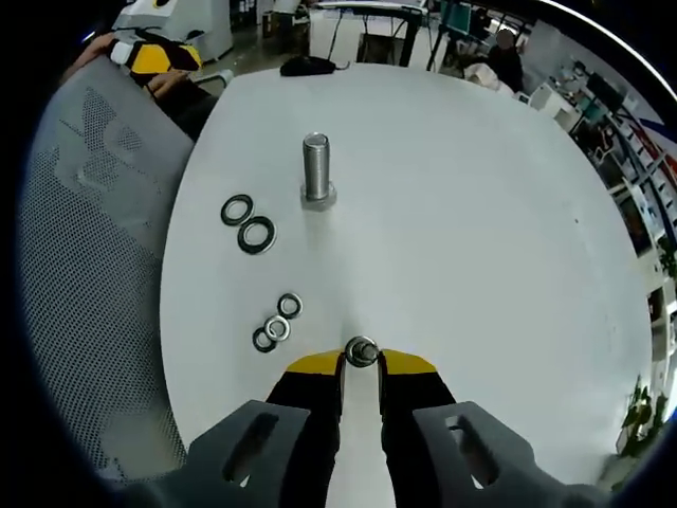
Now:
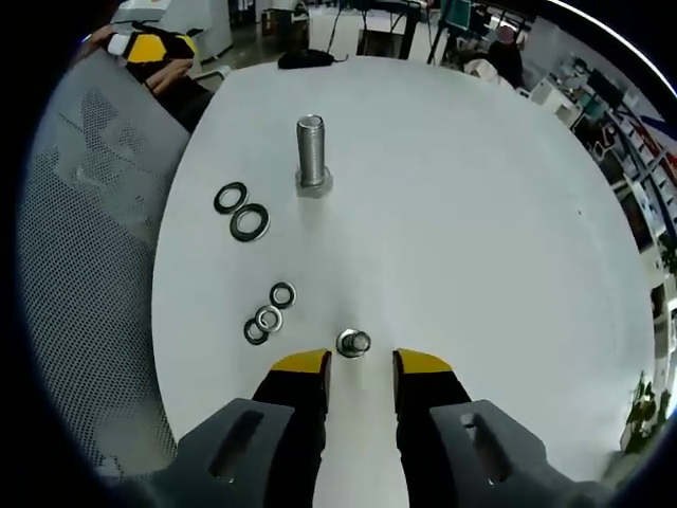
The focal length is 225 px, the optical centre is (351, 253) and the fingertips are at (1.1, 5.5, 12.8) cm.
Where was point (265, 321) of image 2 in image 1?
[273, 331]
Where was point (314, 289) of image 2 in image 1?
[320, 300]
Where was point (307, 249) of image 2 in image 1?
[312, 261]
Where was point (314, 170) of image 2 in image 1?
[319, 186]
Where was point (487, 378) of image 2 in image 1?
[482, 383]
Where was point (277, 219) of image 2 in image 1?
[283, 232]
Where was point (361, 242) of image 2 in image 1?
[364, 255]
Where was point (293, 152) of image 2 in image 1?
[298, 167]
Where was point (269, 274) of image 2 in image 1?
[275, 286]
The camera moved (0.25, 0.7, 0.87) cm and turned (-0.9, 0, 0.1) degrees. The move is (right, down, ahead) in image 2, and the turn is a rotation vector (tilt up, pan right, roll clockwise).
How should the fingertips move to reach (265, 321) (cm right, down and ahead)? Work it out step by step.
Match in image 1: (273, 331)
Lens distortion: small
With the camera's turn undone = (273, 331) rotated by (0.9, 0, -0.1) degrees = (274, 327)
Shift in x = 274 - 265 = 9 px, too small to triangulate
Depth by eye ≈ 14.3 cm
Right of the camera ≈ -6.0 cm
Down from the camera ≈ 4.7 cm
From the fingertips = (right, down, depth) - fingertips = (-6.0, 4.7, 14.3) - (1.1, 5.5, 12.8) = (-7.1, -0.8, 1.5) cm
Between the fingers? no
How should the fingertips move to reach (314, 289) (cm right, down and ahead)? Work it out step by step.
Match in image 1: (320, 300)
Lens distortion: small
With the camera's turn undone = (320, 300) rotated by (0.9, 0, -0.1) degrees = (320, 296)
Shift in y = 296 - 289 = 7 px, too small to triangulate
Depth by eye ≈ 15.7 cm
Right of the camera = (x - centre x) × depth / focal length = (314 - 351) × 15.7 / 225 = -2.6 cm
Down from the camera = (y - centre y) × depth / focal length = (289 - 253) × 15.7 / 225 = 2.5 cm
From the fingertips = (right, down, depth) - fingertips = (-2.6, 2.5, 15.7) - (1.1, 5.5, 12.8) = (-3.7, -3.0, 2.9) cm
Between the fingers? no
